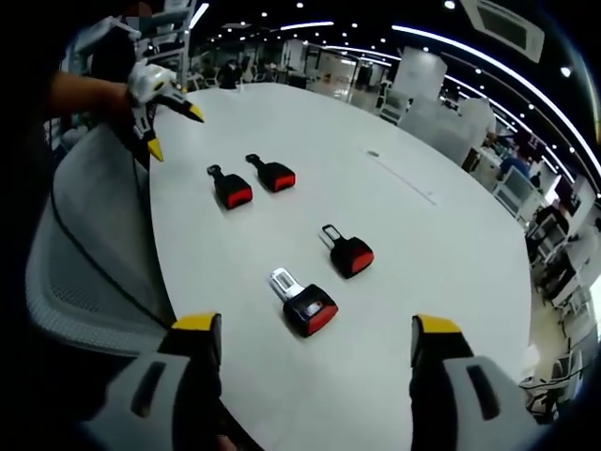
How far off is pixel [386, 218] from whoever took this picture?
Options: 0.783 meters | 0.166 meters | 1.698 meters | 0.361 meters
0.361 meters
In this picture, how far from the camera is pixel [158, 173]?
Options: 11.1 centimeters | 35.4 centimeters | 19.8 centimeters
35.4 centimeters
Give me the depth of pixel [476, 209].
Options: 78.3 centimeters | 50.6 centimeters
50.6 centimeters
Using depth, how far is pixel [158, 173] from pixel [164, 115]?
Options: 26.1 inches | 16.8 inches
26.1 inches
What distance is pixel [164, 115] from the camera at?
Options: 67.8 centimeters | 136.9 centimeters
67.8 centimeters
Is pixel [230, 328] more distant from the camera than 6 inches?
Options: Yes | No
Yes
